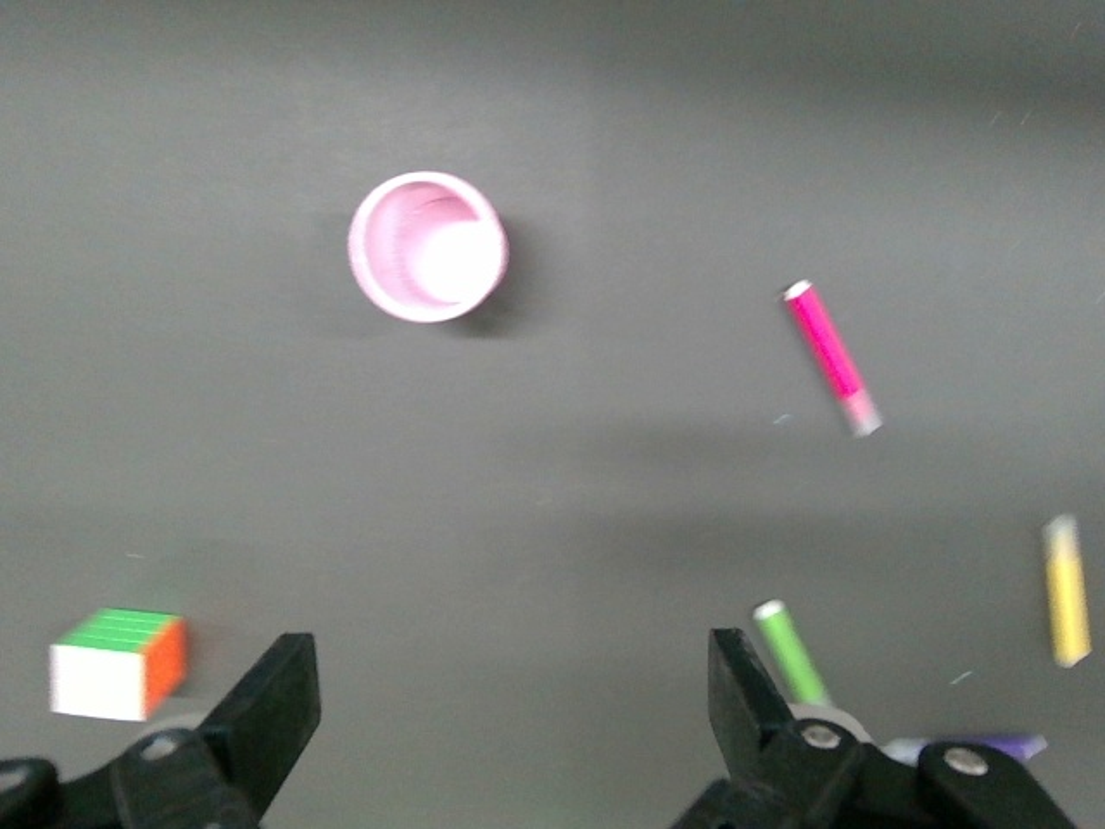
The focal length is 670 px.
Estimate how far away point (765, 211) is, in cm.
50.4
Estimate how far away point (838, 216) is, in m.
0.505
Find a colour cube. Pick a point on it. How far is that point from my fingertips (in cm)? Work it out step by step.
Where the fingertips would meet: at (515, 675), depth ~ 16.4 cm
Colour cube: at (118, 662), depth ~ 51.2 cm
Forward = object depth - fingertip depth = 51.2 - 16.4 = 34.8 cm
Right of the fingertips ~ -32.9 cm
Down from the fingertips ~ 12.3 cm
Distance = sqrt(forward**2 + right**2 + down**2) = sqrt(34.8**2 + (-32.9)**2 + 12.3**2) = 49.4 cm
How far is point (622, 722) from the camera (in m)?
0.598
